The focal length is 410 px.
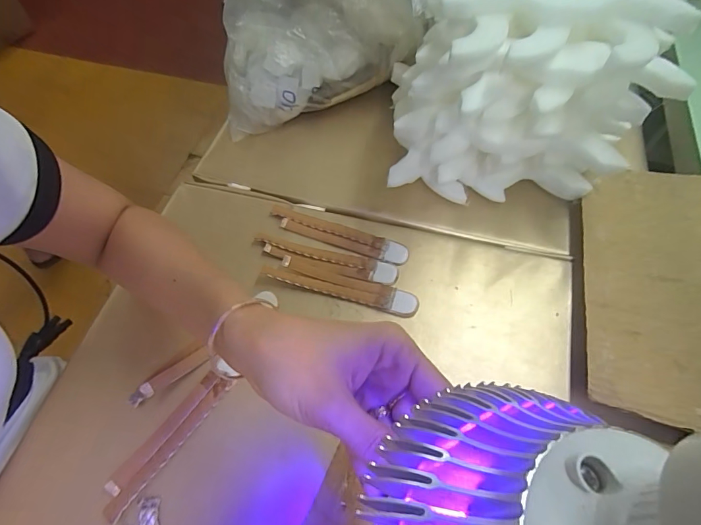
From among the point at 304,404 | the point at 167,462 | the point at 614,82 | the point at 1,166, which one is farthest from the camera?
the point at 614,82

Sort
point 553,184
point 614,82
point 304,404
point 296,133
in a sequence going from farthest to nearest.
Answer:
point 296,133 > point 553,184 > point 614,82 > point 304,404

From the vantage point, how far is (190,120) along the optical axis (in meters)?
1.563

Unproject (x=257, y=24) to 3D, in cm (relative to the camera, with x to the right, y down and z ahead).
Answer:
(-10.7, -27.1, 46.9)

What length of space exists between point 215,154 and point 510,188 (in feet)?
1.161

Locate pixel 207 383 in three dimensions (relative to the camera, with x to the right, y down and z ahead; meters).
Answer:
(-0.125, 0.106, 0.357)

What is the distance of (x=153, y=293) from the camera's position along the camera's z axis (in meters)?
0.298

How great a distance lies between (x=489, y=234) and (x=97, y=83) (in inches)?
69.72

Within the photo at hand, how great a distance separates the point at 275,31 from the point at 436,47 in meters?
0.192

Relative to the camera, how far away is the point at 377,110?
1.760 ft

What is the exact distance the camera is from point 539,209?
1.529ft

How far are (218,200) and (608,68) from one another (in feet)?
1.307

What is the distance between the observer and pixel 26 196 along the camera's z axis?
25.2 centimetres

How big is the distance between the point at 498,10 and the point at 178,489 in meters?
0.484

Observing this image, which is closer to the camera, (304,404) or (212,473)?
(304,404)

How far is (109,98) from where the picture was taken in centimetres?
161.3

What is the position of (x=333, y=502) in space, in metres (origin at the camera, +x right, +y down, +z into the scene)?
(-0.013, 0.180, 0.309)

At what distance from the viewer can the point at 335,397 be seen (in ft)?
0.639

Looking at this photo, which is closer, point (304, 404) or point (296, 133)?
point (304, 404)

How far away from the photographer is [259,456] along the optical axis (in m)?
0.345

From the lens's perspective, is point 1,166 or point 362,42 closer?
point 1,166

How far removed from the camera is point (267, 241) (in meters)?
0.433

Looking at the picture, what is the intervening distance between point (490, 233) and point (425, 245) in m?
0.075
